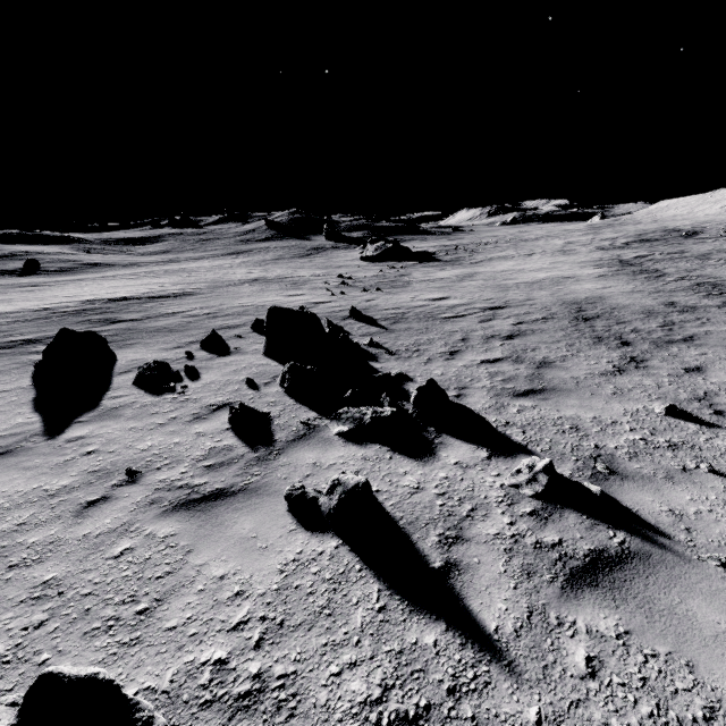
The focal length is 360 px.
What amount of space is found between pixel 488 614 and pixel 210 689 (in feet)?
6.83

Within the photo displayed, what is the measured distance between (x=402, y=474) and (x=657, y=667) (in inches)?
108

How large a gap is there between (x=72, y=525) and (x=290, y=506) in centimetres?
240

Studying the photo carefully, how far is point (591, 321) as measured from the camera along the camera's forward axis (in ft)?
38.7

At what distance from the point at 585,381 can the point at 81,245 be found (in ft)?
307

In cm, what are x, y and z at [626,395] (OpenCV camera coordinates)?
(489, 60, 673)

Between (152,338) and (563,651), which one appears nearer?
(563,651)

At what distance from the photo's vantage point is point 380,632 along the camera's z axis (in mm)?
2773

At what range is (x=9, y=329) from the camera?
15031mm

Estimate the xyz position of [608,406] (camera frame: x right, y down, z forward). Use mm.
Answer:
(4281, 761, 6328)

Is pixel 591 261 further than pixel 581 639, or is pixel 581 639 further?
pixel 591 261

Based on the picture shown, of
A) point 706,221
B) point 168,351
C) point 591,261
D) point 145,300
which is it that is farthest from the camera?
point 706,221

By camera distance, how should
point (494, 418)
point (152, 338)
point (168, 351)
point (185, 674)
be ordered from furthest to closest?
point (152, 338)
point (168, 351)
point (494, 418)
point (185, 674)

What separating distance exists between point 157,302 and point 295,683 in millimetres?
21164

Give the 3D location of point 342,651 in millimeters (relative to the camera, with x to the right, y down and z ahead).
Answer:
(-153, 2109, 2652)

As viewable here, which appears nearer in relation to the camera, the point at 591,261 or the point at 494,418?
the point at 494,418

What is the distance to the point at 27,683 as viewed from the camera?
2.52 m

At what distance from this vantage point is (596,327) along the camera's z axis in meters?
11.2

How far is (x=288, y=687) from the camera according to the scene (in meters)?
2.45

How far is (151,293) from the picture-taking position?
23141 millimetres

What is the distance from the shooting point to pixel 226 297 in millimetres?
20234

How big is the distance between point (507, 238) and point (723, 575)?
194 feet

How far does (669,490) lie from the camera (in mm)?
4199
